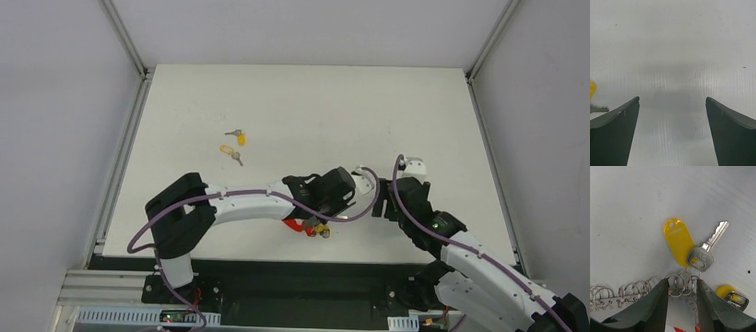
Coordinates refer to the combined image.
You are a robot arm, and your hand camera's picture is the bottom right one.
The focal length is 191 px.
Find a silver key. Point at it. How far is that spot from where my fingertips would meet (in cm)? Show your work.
Where the fingertips would meet: at (678, 284), depth ≈ 14.9 cm
Silver key: at (704, 253), depth ≈ 17.8 cm
Ahead = object depth - fingertip depth = 17.8 - 14.9 = 2.9 cm
Right of the fingertips ≈ 2.4 cm
Down from the fingertips ≈ -2.5 cm
Distance = sqrt(ahead^2 + right^2 + down^2) = sqrt(2.9^2 + 2.4^2 + (-2.5)^2) = 4.5 cm
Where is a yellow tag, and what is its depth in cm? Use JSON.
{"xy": [678, 241], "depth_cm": 17.7}
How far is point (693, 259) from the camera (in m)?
0.180
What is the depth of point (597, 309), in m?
0.216
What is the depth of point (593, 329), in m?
0.035
